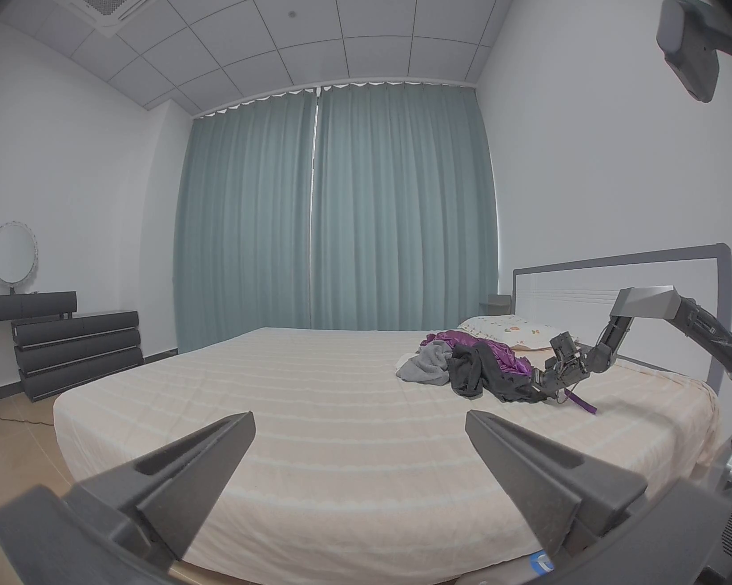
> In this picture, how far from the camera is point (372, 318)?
1.98 m
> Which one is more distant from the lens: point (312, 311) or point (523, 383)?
Point (312, 311)
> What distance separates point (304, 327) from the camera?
2.01 m
